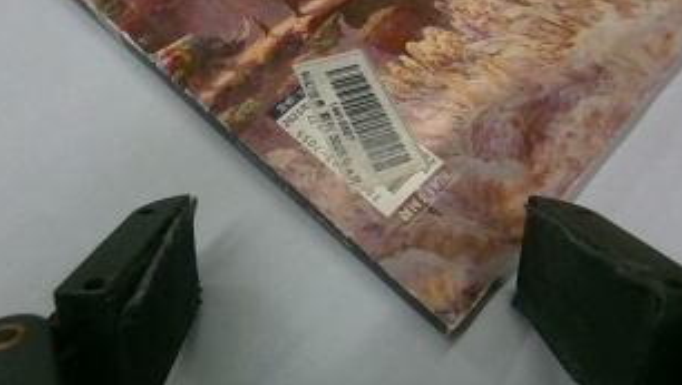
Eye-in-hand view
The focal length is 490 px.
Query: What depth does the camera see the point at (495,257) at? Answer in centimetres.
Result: 10.6
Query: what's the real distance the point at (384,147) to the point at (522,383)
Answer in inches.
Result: 2.3
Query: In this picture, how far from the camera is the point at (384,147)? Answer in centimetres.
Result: 11.5
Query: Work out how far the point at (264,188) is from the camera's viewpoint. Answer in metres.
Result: 0.116
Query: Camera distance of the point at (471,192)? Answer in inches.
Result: 4.4
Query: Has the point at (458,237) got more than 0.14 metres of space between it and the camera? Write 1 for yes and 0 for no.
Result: 0
